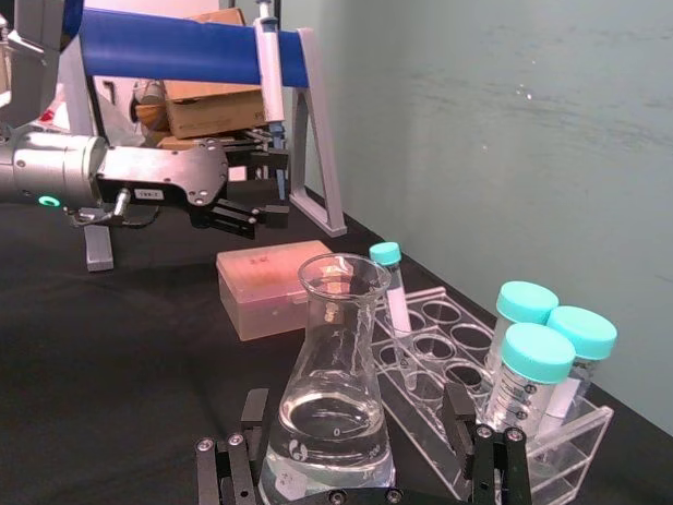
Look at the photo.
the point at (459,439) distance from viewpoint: 13.6 centimeters
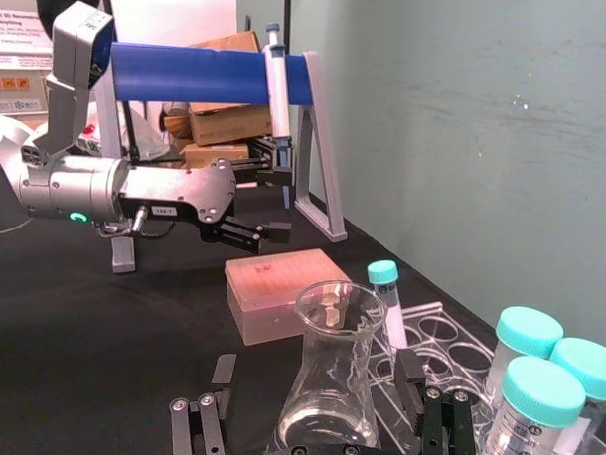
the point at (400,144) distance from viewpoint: 111.1 centimeters
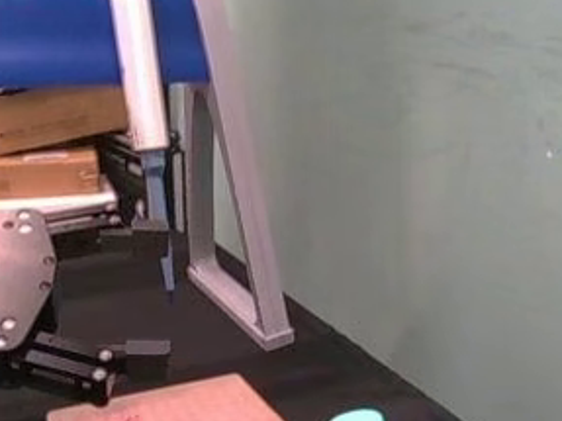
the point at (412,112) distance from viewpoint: 109.6 centimeters
